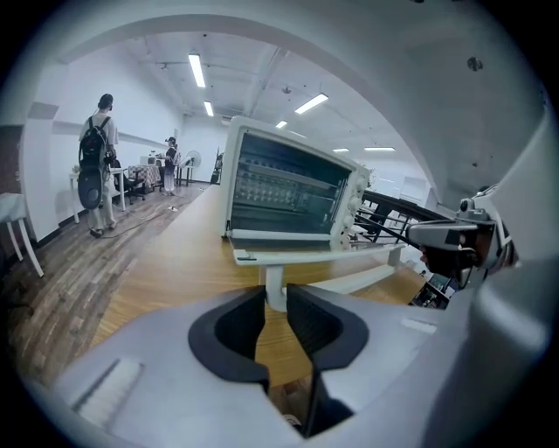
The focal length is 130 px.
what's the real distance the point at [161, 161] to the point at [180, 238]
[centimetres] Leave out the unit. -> 434.7
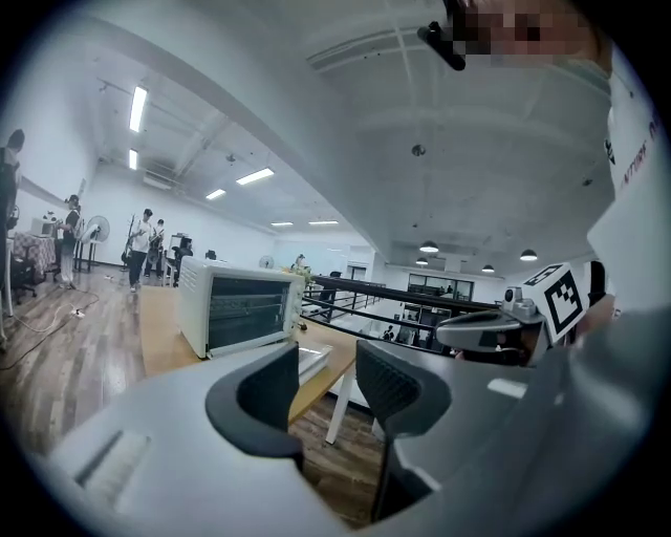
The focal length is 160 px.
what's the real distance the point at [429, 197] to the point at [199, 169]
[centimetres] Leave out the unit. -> 636.6
